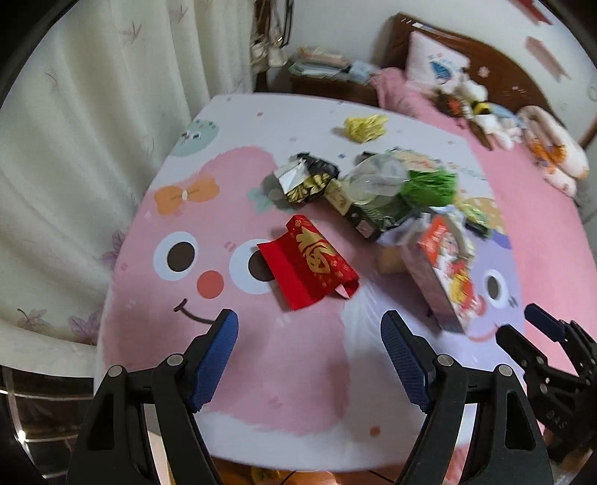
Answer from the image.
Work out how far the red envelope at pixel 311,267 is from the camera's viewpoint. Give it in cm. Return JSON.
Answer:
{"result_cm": 23.9}
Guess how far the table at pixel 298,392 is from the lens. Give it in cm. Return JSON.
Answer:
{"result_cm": 20.4}
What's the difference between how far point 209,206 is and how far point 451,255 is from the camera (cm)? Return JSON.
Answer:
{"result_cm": 8.7}
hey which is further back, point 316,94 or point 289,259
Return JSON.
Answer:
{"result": "point 316,94"}
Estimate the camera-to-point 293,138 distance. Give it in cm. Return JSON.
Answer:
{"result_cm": 36.8}
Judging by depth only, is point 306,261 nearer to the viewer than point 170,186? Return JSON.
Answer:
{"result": true}
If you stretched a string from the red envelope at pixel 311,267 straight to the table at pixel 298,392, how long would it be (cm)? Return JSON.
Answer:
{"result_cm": 13.2}
